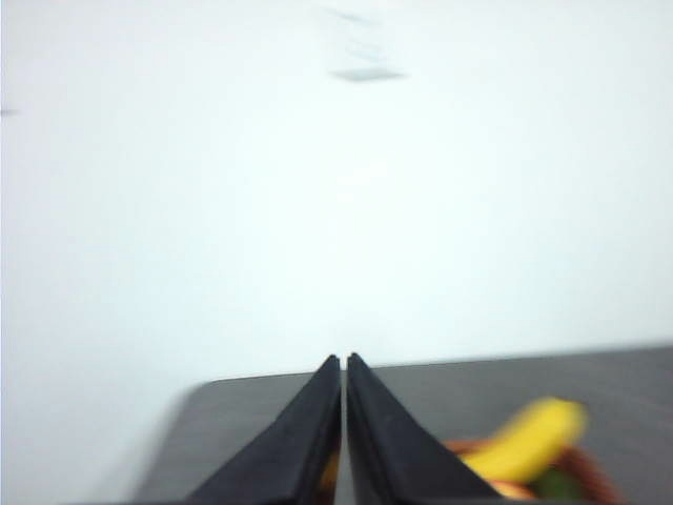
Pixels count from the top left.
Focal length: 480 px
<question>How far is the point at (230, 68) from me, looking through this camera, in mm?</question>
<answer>676</answer>
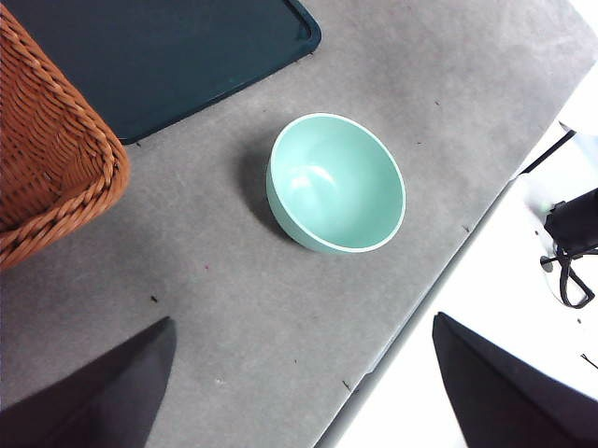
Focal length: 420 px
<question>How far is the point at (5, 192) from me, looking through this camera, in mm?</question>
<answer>274</answer>
